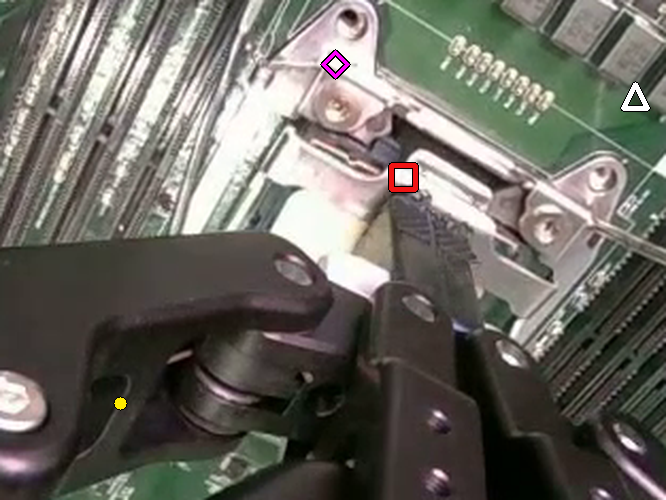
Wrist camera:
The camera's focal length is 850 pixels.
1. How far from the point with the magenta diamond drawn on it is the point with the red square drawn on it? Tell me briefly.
About 2.3 cm.
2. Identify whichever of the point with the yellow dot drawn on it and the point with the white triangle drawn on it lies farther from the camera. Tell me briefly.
the point with the white triangle drawn on it
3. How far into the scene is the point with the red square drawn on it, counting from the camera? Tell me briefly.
Close to 15.6 cm.
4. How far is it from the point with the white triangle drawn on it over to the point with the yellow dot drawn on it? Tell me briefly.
Approximately 10.8 cm.
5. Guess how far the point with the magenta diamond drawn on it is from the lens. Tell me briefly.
The point with the magenta diamond drawn on it sits about 15.2 cm away.
